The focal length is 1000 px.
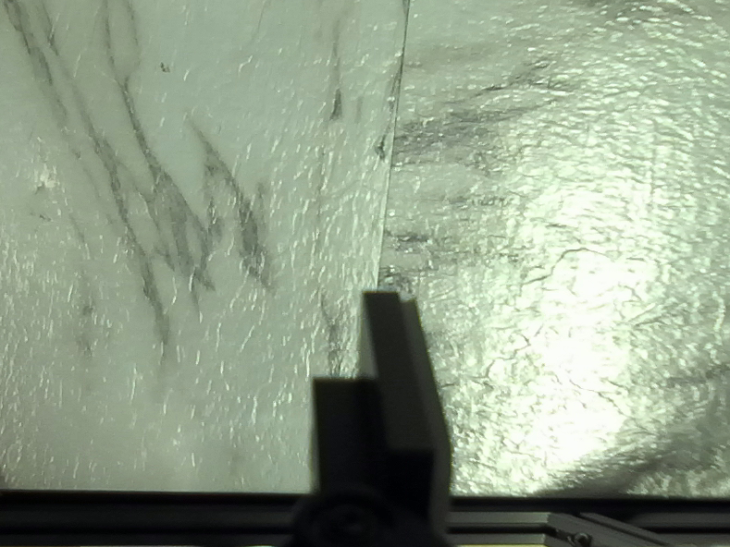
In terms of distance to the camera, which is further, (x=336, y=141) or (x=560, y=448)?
(x=560, y=448)

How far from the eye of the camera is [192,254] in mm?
478

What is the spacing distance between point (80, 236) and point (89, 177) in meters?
0.028

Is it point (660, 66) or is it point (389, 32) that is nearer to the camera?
point (389, 32)

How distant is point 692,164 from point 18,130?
0.331 metres

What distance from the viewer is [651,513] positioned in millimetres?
565

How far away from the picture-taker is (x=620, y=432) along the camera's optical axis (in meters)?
0.550

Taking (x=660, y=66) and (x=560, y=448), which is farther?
(x=560, y=448)

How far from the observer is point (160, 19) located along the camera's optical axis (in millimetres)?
451

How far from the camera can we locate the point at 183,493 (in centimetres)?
50.6

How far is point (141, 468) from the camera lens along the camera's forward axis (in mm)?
497

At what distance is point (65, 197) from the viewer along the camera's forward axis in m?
0.458

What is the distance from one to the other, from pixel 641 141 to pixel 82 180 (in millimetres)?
275

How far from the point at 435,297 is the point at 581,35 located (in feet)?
0.469

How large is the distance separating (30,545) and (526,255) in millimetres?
293

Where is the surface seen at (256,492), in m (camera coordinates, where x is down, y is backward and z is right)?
(0.116, -0.515, -0.057)

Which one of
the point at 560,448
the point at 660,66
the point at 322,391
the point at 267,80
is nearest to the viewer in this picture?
the point at 322,391

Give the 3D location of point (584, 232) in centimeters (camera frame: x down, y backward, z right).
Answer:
(-2.0, -51.9, 11.0)

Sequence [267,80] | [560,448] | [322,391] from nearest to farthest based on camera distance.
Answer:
[322,391] < [267,80] < [560,448]

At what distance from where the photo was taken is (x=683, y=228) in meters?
0.531

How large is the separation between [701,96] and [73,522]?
0.382 metres

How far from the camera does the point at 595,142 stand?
51.0 centimetres

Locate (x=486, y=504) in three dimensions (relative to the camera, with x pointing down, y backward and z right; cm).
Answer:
(12.6, -54.2, 6.5)
